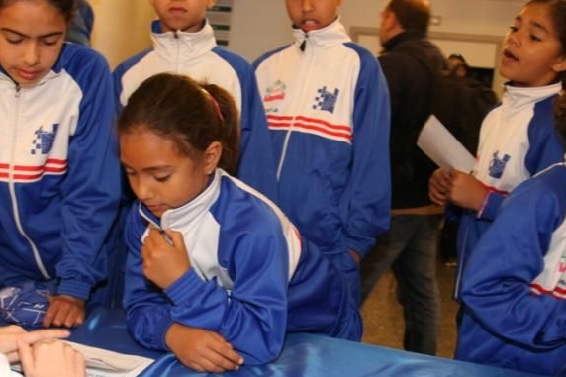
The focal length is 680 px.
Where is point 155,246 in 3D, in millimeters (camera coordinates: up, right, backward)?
(-127, -278, -1458)

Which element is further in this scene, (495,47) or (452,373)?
(495,47)

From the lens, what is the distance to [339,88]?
2.34 metres

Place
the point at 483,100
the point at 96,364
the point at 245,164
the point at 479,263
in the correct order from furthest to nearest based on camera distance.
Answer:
the point at 483,100 > the point at 245,164 > the point at 479,263 > the point at 96,364

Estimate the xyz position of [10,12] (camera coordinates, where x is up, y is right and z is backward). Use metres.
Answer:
(0.43, -0.66, -1.61)

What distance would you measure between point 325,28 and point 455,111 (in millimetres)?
1035

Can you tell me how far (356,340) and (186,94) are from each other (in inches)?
36.1

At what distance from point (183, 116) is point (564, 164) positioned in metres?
0.99

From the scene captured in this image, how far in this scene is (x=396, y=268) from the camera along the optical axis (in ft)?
9.96

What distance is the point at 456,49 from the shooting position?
1038 centimetres

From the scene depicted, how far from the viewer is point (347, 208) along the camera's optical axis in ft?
7.56

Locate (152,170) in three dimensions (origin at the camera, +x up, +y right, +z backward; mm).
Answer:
(40, -291, -1499)

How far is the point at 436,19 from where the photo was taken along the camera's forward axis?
10251mm

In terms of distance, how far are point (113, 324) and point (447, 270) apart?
17.1ft

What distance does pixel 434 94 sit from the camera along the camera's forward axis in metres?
3.11

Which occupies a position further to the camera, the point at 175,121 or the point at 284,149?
the point at 284,149

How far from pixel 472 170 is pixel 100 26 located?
105 inches

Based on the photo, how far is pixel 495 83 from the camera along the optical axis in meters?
10.2

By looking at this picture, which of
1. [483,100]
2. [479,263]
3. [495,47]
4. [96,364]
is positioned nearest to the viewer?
[96,364]

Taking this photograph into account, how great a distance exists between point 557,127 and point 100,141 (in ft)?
4.07

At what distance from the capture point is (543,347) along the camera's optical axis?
1.68 m

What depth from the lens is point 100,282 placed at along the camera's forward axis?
1864mm
